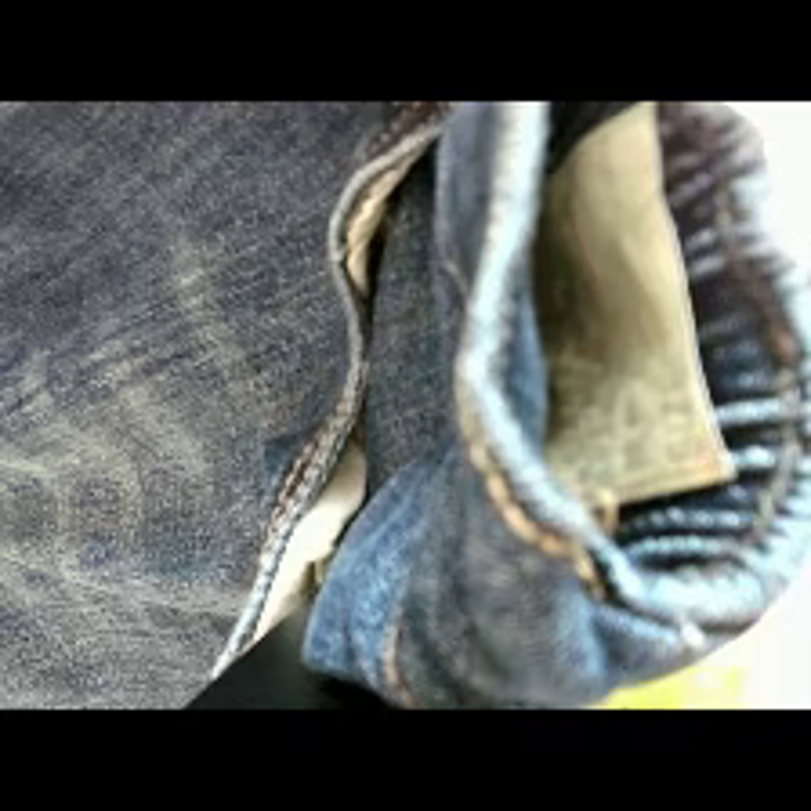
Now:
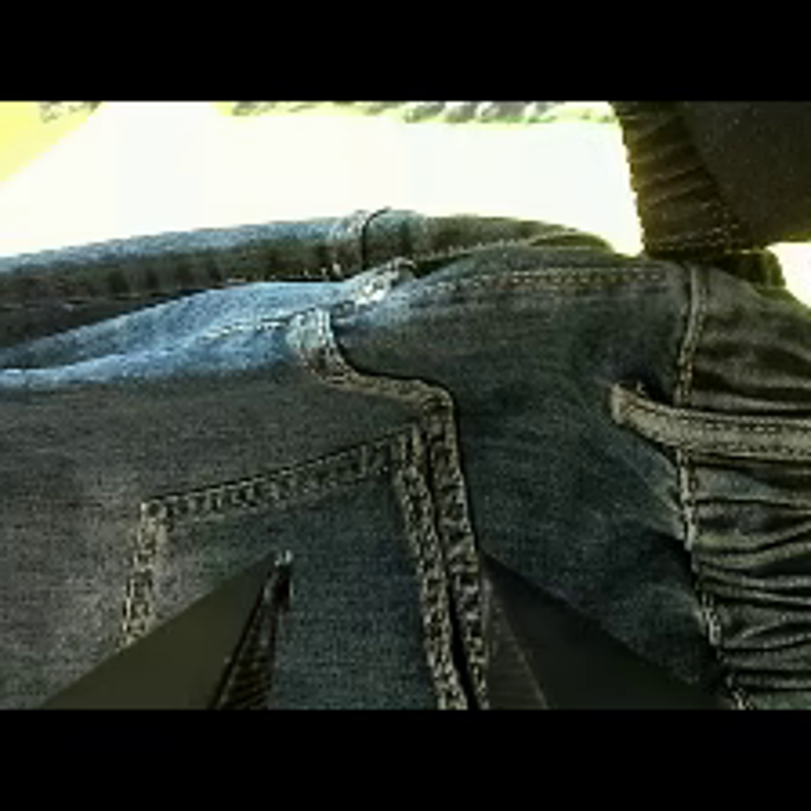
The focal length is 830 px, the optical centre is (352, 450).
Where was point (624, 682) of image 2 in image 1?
on the gripper
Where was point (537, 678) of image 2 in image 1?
on the gripper
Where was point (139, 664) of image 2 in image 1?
on the gripper
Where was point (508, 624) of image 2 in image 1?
on the gripper
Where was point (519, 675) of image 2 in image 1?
on the gripper
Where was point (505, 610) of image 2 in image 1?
on the gripper
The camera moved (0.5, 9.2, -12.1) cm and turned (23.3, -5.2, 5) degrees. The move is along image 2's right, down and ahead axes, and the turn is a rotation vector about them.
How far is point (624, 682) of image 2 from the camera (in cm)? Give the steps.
Same point in image 1: it moves with the camera, so can't triangulate
Depth by eye ≈ 13.2 cm
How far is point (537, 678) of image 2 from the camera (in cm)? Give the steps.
Same point in image 1: it moves with the camera, so can't triangulate
Depth by eye ≈ 14.8 cm
